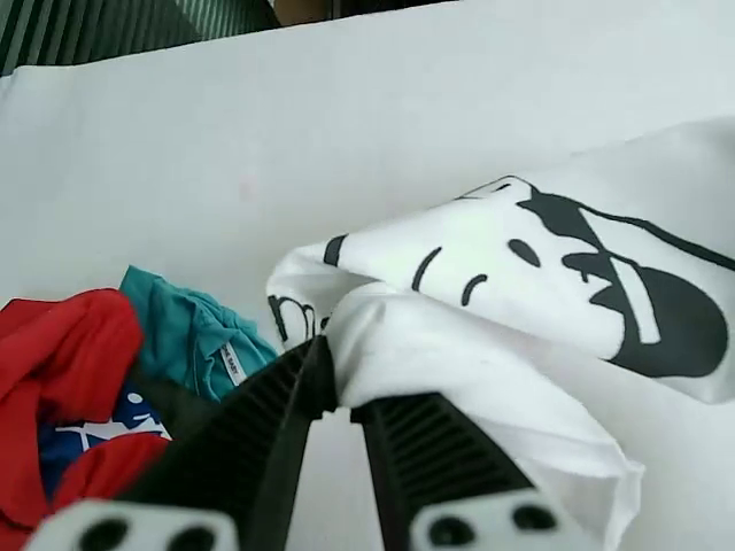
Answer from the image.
How far does the spot at (662,117) sit from the spot at (445,419)? Answer in inches. Tell me briefly.
roughly 13.5 inches
I'd like the distance from the camera to the spot at (445,419). Answer in inches. Tell me briefly.
4.0 inches, roughly.
What's the distance to the spot at (196,108) from the camera position? Answer in inches. Tell me briefly.
Estimated at 17.3 inches.
How far off is the spot at (720,441) from the spot at (196,108)? Answer in inches. Tell me briefly.
Just about 17.2 inches.
Of the two, the spot at (92,106) and the spot at (662,117), which one is farther back? Tell me briefly.
The spot at (92,106), by depth.
